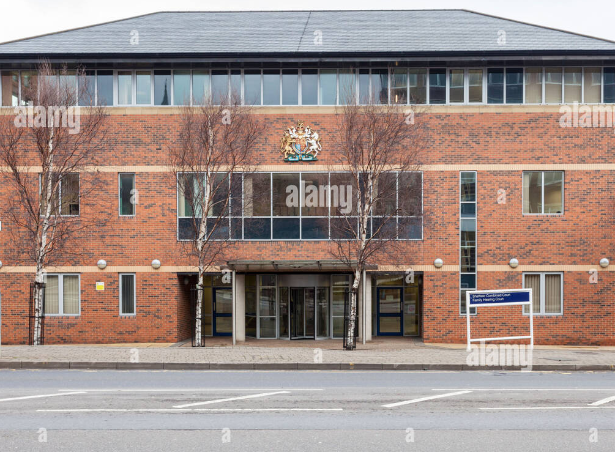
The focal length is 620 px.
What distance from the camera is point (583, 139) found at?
67.2 feet

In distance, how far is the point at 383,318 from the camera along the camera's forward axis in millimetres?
22547

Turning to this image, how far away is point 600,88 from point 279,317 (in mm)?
13565

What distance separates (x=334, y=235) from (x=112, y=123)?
835cm

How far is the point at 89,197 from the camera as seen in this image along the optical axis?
20794 mm

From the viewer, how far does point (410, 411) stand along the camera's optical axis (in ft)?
30.8

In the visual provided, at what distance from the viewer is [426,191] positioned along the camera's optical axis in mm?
20632

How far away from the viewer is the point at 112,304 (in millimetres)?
20829

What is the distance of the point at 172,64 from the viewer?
20898 millimetres

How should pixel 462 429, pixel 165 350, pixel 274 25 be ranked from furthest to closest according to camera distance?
pixel 274 25, pixel 165 350, pixel 462 429

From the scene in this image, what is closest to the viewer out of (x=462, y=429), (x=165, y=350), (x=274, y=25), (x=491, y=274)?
(x=462, y=429)

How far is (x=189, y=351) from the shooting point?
55.7 feet

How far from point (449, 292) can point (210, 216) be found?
837cm

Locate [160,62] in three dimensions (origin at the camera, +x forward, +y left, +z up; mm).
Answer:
(20748, 4918, 5474)

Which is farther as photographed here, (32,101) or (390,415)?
(32,101)

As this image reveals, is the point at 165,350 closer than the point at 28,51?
Yes

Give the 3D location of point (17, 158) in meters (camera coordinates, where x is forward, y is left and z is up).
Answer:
(19.77, 9.21, 2.14)

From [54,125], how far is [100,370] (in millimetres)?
8490

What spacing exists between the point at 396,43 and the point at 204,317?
12034 millimetres

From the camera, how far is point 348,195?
20.0 meters

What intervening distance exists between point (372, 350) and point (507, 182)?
7.53m

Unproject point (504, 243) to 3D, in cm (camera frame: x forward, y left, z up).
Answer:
(2055, -661, -57)

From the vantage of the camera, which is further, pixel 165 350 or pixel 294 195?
pixel 294 195
